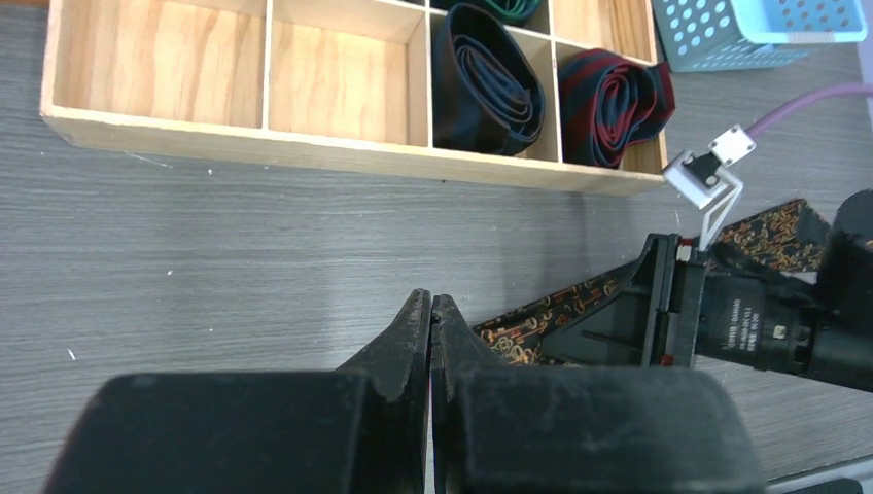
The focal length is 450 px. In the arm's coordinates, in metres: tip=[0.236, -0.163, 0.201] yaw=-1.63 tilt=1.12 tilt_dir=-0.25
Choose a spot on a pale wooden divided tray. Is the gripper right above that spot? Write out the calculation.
Pale wooden divided tray: pixel (310, 71)
Where the gripper would land: (337, 324)
Offset right in the image ≈ -0.032 m
Offset up in the image ≈ 0.185 m
Image right, in the arm's axes = (cos(yaw), sin(yaw)) = (cos(-1.63), sin(-1.63)) = (-0.059, -0.998)
Image up, in the arm's axes = (-sin(yaw), cos(yaw)) = (0.998, -0.059)
Move = offset right · image right + offset up · image up = -0.032 · (-0.059, -0.998) + 0.185 · (0.998, -0.059) = (0.187, 0.021) m
Goal = tip + move = (0.236, -0.163) + (0.187, 0.021) = (0.423, -0.142) m
Length of the move = √(0.187² + 0.021²) = 0.188 m
Lined up (within 0.02 m)? 0.188 ≥ 0.02, so no
